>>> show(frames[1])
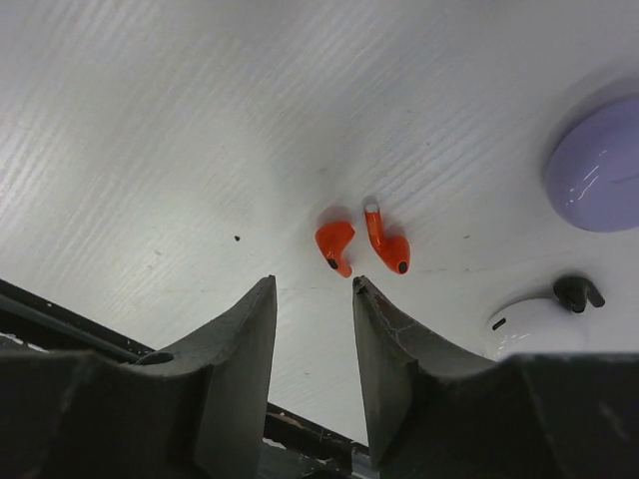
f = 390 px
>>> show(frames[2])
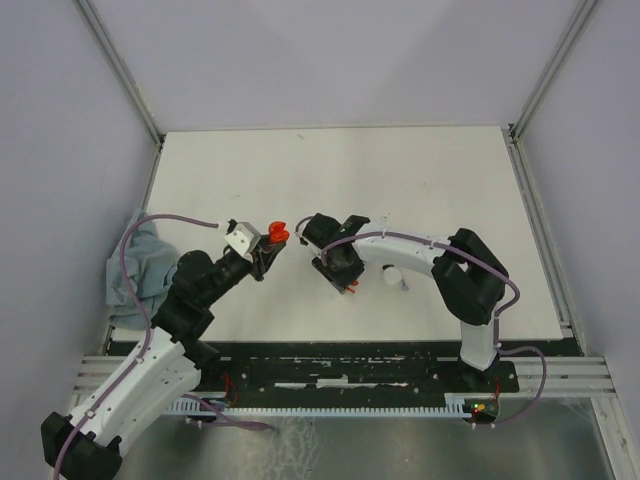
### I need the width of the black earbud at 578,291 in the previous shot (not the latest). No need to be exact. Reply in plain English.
The width across the black earbud at 578,291 in the previous shot (not the latest) works out to 2 cm.

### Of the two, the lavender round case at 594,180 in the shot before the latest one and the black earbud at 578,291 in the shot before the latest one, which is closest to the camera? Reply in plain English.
Between the black earbud at 578,291 in the shot before the latest one and the lavender round case at 594,180 in the shot before the latest one, the nearer to the camera turns out to be the lavender round case.

